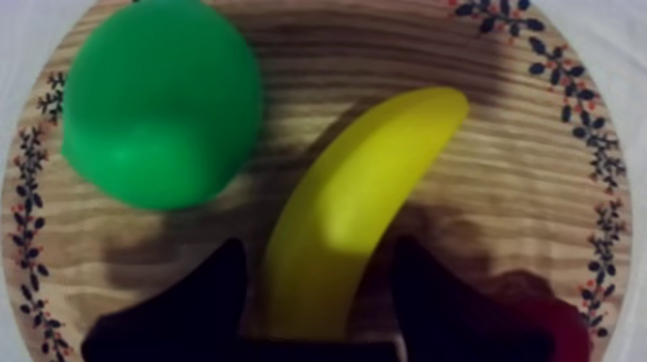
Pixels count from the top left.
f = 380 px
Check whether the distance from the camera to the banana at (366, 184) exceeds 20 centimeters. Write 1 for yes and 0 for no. 0
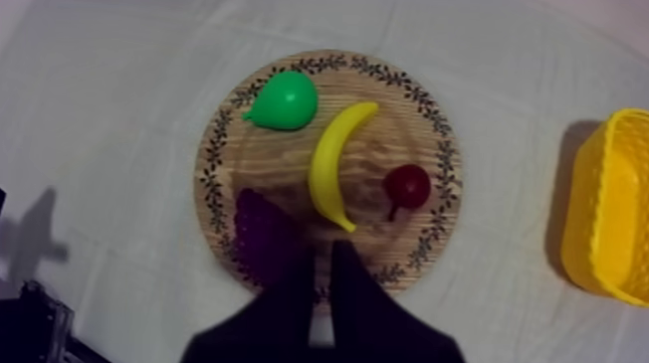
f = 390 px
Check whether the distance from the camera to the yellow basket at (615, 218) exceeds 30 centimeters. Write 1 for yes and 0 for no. 1
